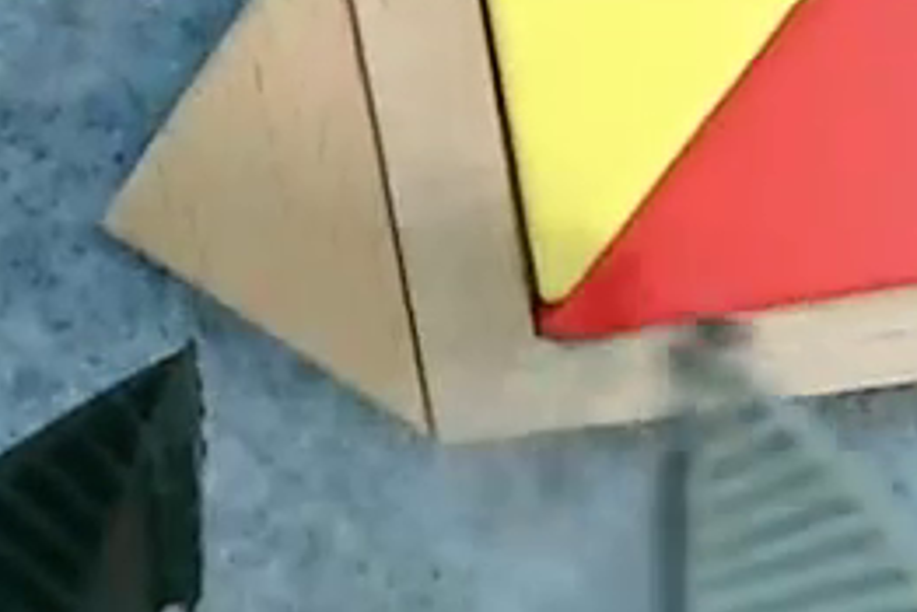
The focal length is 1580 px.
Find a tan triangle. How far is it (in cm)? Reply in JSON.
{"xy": [253, 197], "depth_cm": 13.4}
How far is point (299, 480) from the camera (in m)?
0.150
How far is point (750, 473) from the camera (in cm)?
10.6
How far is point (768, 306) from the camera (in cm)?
13.0
